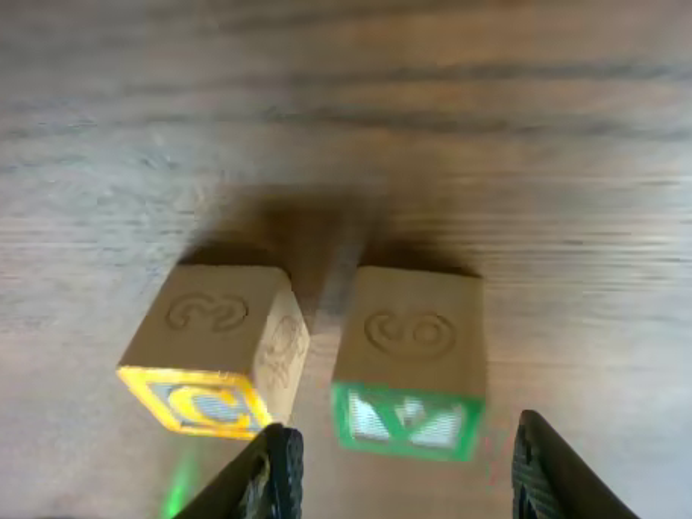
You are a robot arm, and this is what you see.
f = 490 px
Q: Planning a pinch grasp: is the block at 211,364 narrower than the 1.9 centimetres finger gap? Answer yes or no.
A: no
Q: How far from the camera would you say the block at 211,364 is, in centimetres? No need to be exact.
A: 10
